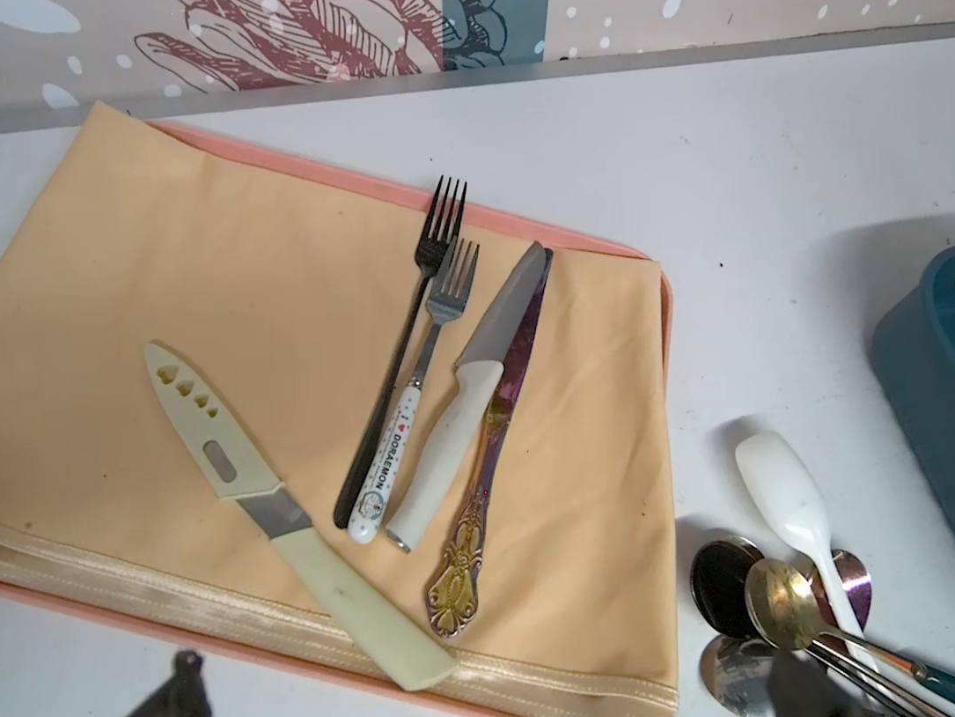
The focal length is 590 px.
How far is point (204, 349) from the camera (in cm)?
33.8
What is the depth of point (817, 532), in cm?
32.1
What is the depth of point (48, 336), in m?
0.325
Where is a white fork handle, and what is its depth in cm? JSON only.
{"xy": [381, 477], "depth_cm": 31.0}
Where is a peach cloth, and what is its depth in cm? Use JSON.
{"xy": [246, 264], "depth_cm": 36.3}
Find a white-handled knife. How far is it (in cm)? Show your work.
Position in the image: (410, 657)
Opposite edges: (146, 364), (432, 684)
Size in the image = sqrt((432 - 146)^2 + (684 - 364)^2) = 429 px
True size ≈ 21.8 cm
Distance from the camera = focal length * true size / size in the image = 590 * 21.8 / 429 = 30.0 cm
